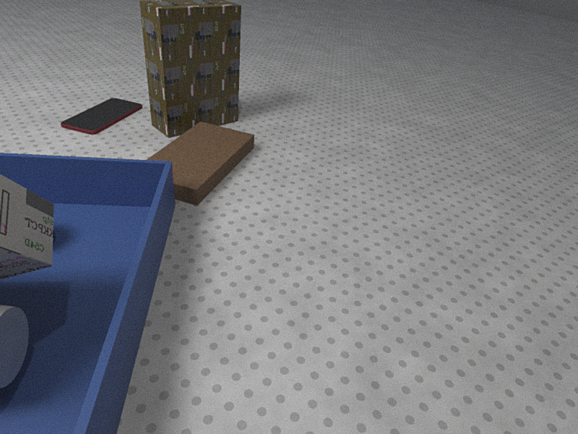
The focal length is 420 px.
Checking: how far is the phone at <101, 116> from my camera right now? Around 32.2 inches
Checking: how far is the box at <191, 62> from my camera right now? Around 29.2 inches
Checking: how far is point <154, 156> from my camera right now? Around 26.2 inches
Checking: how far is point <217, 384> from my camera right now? Around 15.3 inches
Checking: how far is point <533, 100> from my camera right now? Around 47.7 inches
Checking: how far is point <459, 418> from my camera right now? Around 15.1 inches
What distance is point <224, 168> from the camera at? Around 26.6 inches
